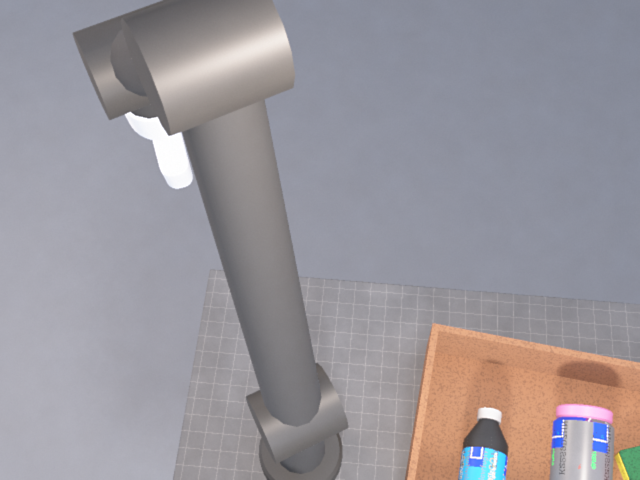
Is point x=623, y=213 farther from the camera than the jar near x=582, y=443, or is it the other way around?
point x=623, y=213
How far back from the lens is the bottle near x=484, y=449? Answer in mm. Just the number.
1035
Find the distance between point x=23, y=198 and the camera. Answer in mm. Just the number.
2016
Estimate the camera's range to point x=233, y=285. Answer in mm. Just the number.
711
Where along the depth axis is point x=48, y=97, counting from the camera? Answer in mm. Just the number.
2163
